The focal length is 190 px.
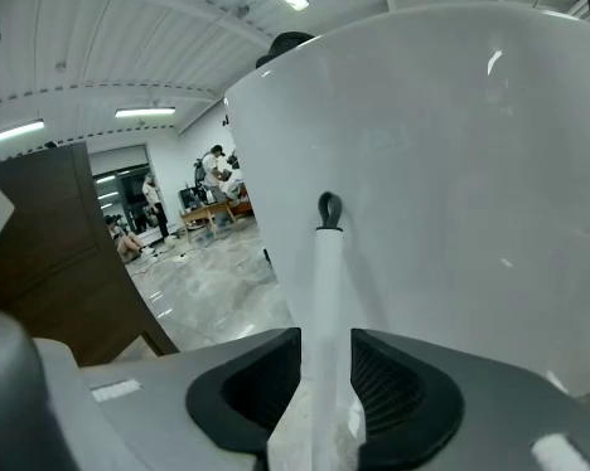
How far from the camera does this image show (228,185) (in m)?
4.043

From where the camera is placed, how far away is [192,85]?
2881 millimetres

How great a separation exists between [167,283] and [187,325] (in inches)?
30.11

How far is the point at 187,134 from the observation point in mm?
4223

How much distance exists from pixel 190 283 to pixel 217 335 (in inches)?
27.08

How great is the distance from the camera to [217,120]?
3790 millimetres

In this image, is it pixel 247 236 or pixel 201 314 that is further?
pixel 247 236

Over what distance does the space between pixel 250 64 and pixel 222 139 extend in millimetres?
1655

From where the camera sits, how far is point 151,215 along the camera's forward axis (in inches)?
154.59

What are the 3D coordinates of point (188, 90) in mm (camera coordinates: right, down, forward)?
(-2129, -2711, 2939)

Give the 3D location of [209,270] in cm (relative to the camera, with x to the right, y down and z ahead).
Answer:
(-62.0, 24.9, 134.7)

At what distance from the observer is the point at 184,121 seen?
154.60 inches

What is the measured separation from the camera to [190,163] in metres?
4.551

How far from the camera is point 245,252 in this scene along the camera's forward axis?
1499 millimetres

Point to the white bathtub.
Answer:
(491, 185)

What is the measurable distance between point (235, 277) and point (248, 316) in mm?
427
